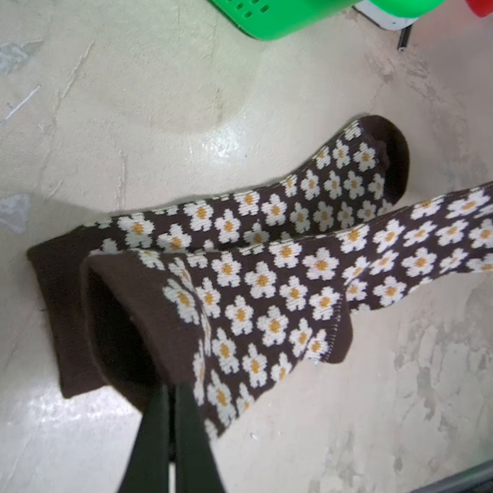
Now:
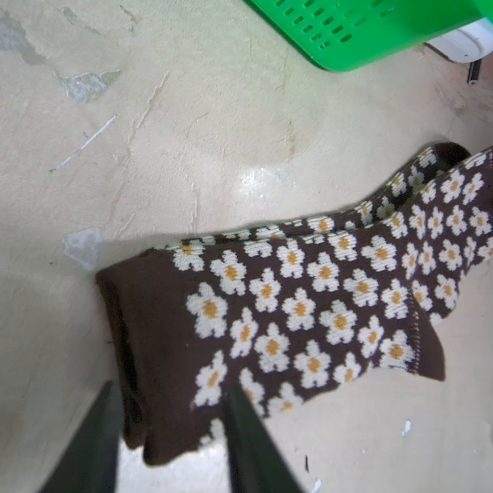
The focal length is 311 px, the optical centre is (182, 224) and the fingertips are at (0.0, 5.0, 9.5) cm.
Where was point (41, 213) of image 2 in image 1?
out of view
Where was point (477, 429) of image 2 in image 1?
[383, 358]
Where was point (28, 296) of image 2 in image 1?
out of view
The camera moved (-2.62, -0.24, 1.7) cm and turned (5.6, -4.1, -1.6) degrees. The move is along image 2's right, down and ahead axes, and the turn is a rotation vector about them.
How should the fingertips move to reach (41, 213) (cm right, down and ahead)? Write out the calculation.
Match in image 1: out of view, so can't triangulate
Depth ≈ 12.9 cm
Right of the camera = (x - centre x) * depth / focal length = (41 - 182) * 12.9 / 311 = -5.8 cm
Down from the camera = (y - centre y) * depth / focal length = (213 - 224) * 12.9 / 311 = -0.5 cm
From the fingertips = (right, down, depth) - fingertips = (-5.8, -0.5, 12.9) - (0.0, 5.0, 9.5) = (-5.8, -5.5, 3.4) cm
Would closing now pinch that exact spot? no
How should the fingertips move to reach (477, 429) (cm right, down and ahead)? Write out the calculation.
Match in image 1: (383, 358)
Lens distortion: small
With the camera's turn undone = (383, 358) rotated by (-5.6, 4.1, 1.6) degrees = (423, 411)
Disparity in x = 423 - 477 = -54 px
Pixels from centre = 423 - 182 = 241 px
Depth = (focal length * move right - pixels from centre * move ahead) / disparity = (311 * (-2.62) - 241 * 1.7) / (-54) = (-814.82 - 409.7) / (-54) = -1224.52 / (-54) = 22.7 cm
Right of the camera ≈ 21.7 cm
Down from the camera ≈ 14.1 cm
From the fingertips = (right, down, depth) - fingertips = (21.7, 14.1, 22.7) - (0.0, 5.0, 9.5) = (21.7, 9.1, 13.2) cm
Would closing now pinch that exact spot? no
